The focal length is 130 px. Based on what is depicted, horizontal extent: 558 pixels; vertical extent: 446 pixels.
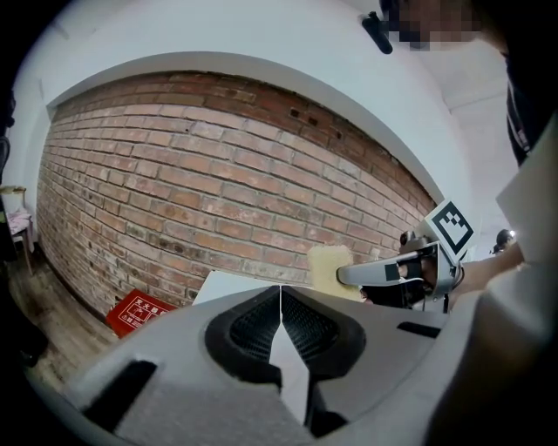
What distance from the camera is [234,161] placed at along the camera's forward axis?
39.6 centimetres

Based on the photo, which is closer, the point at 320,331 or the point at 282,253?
the point at 320,331

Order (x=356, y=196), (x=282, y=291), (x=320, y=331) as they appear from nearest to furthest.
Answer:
1. (x=320, y=331)
2. (x=282, y=291)
3. (x=356, y=196)

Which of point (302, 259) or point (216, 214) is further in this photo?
point (302, 259)

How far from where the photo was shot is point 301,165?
1.442ft

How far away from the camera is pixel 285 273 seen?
48.0cm

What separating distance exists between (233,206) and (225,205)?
0.026 m

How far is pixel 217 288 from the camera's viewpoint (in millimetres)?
336

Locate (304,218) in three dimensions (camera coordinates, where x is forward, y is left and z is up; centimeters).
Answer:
(46.6, -9.0, 1.4)

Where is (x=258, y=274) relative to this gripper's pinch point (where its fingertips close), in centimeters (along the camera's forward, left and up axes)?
(34.9, 8.5, -14.0)

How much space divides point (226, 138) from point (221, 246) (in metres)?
0.363

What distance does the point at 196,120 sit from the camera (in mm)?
346

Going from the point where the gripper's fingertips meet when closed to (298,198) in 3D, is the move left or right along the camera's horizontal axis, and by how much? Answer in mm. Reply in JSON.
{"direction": "right", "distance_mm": 59}

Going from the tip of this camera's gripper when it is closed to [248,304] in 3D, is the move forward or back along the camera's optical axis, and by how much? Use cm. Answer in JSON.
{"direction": "back", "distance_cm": 3.5}

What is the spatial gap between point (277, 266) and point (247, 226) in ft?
0.608

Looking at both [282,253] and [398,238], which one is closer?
[282,253]

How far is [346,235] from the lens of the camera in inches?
20.22

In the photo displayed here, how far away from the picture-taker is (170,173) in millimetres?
355

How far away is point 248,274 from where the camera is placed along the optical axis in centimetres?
45.1

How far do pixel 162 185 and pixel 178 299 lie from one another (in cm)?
44.4

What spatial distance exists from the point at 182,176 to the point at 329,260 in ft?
1.581

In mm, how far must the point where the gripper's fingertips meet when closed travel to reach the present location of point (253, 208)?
346

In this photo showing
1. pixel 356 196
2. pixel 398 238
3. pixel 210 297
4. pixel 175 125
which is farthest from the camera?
pixel 398 238

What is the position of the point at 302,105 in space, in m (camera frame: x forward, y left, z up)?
(0.407, -0.087, 0.451)

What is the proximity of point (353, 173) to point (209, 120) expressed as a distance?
0.583 m

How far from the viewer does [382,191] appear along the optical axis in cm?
53.1

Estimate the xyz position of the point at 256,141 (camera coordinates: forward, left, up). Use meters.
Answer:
(0.399, 0.077, 0.272)
